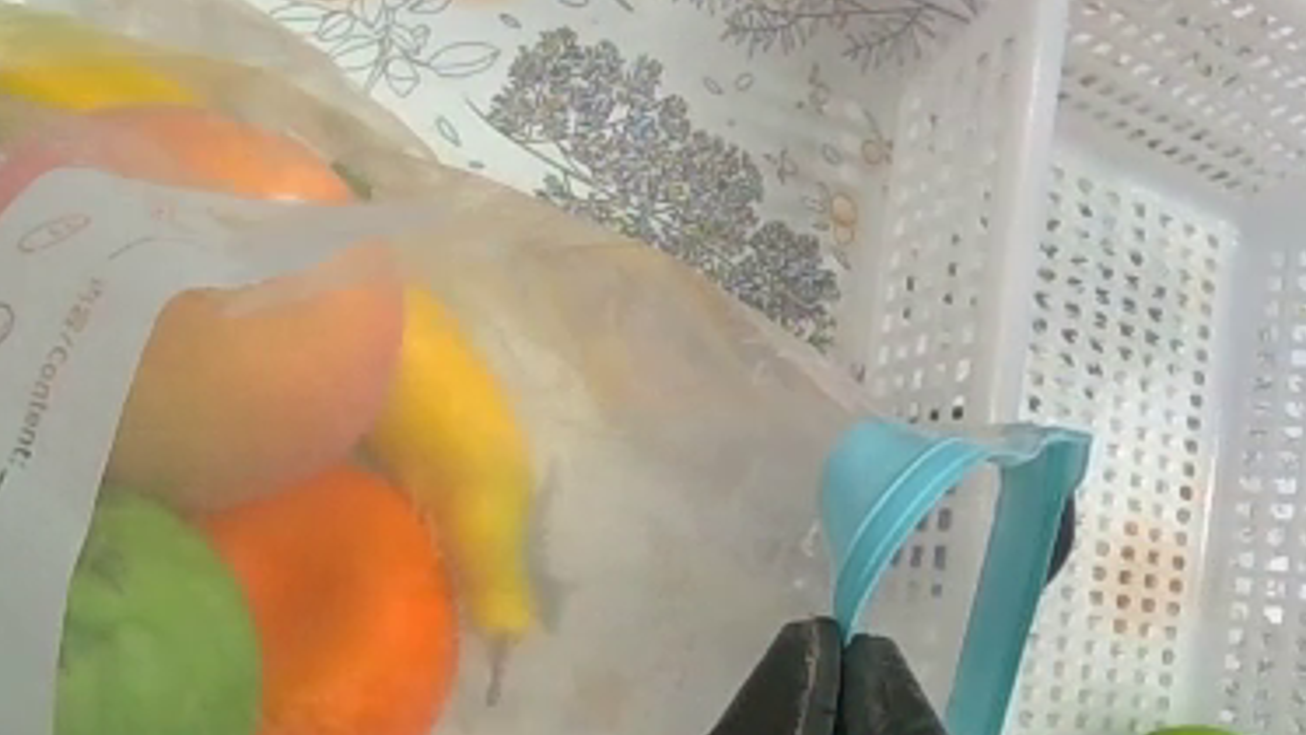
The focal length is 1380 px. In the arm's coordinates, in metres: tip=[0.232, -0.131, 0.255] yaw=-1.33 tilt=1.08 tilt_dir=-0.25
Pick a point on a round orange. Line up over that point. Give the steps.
Round orange: pixel (383, 663)
Where the gripper would land: (194, 581)
Error right in the image ~ 0.018 m
Error up in the image ~ -0.015 m
Image right, in the arm's axes = (cos(yaw), sin(yaw)) = (cos(-1.33), sin(-1.33)) = (0.238, -0.971)
Image up, in the arm's axes = (-sin(yaw), cos(yaw)) = (0.971, 0.238)
Move = error right * image right + error up * image up = 0.018 * (0.238, -0.971) + (-0.015) * (0.971, 0.238) = (-0.010, -0.021) m
Target = tip + move = (0.232, -0.131) + (-0.010, -0.021) = (0.222, -0.152) m
Length of the move = sqrt((-0.010)**2 + (-0.021)**2) = 0.023 m
Lined up before the move (within 0.02 m)? 0.023 >= 0.02, so no
